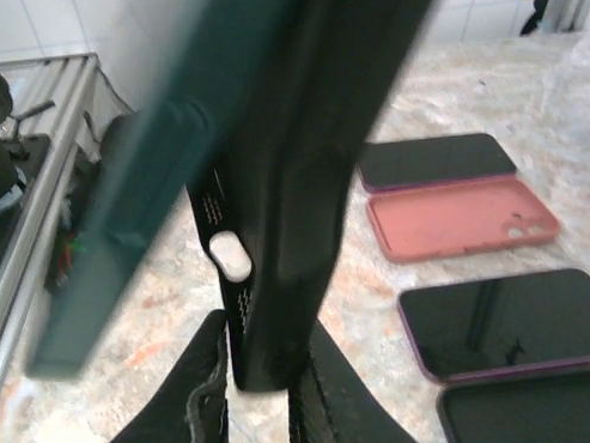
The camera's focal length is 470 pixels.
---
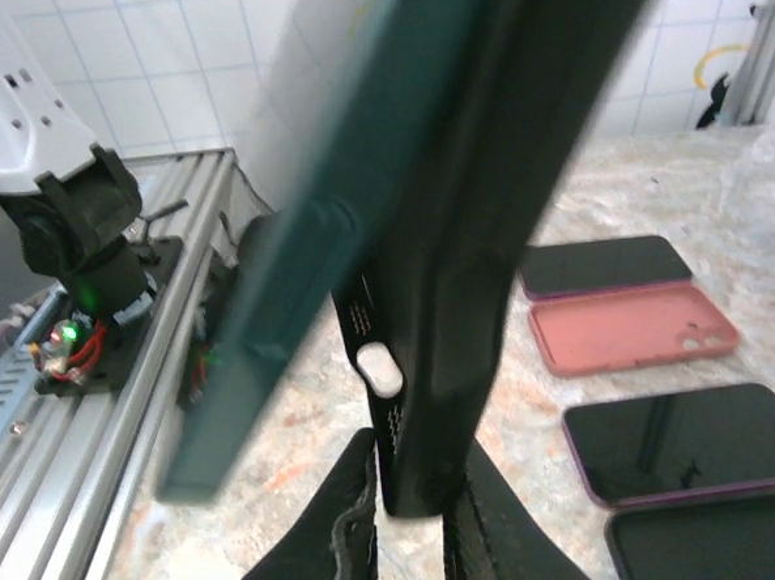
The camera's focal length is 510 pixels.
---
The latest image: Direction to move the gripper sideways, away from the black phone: left.
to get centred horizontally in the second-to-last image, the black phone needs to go left.
